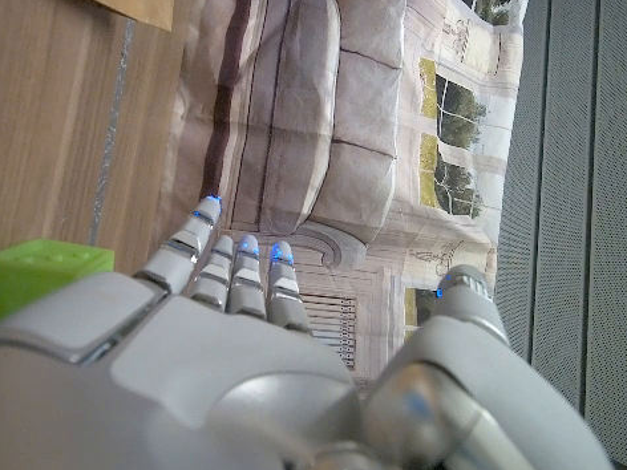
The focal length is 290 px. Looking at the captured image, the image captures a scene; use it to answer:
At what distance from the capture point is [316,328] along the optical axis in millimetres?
613

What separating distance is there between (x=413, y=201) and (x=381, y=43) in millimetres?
310

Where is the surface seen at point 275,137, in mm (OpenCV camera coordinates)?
(-76, -172, 566)

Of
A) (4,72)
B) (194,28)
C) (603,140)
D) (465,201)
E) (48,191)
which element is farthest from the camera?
(603,140)

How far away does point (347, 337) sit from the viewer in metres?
0.630

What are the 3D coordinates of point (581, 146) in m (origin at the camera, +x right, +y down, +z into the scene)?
(1.075, -0.328, 1.350)

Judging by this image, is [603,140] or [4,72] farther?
[603,140]

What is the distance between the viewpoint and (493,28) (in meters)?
0.838

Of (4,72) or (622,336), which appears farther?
(622,336)

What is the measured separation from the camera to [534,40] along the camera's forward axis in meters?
1.563

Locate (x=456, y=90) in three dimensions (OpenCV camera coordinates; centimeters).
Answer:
(34.5, -32.7, 78.7)

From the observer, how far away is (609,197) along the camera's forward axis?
1258 mm

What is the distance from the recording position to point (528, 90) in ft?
5.023

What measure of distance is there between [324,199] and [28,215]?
452 millimetres

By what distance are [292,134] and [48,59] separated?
1.365 feet

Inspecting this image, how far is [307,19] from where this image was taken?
0.627 metres

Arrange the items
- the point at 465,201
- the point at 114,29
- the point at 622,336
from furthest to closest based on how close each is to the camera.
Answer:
the point at 622,336 > the point at 465,201 > the point at 114,29

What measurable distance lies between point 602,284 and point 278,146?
1.342 m

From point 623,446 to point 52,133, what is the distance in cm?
168.9

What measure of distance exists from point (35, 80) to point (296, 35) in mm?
541

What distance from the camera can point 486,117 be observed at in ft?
2.639

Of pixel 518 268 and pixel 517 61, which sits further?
pixel 518 268

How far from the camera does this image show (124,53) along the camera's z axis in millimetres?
298
